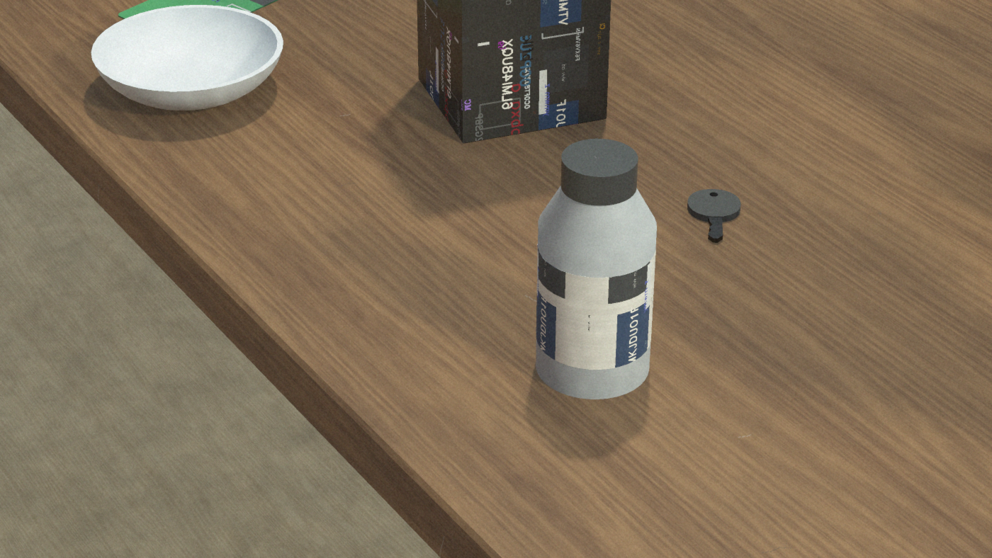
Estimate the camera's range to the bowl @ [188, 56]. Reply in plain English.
107.8 centimeters or so.
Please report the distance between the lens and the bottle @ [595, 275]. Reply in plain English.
Depth: 80.2 centimeters.
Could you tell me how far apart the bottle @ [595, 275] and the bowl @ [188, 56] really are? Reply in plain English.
About 36.1 centimeters.
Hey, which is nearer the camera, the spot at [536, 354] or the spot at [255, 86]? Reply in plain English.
It looks like the spot at [536, 354] is nearer.
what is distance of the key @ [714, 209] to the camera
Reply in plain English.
Close to 95.3 centimeters.
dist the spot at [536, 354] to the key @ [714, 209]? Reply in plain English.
It's about 14.9 centimeters.
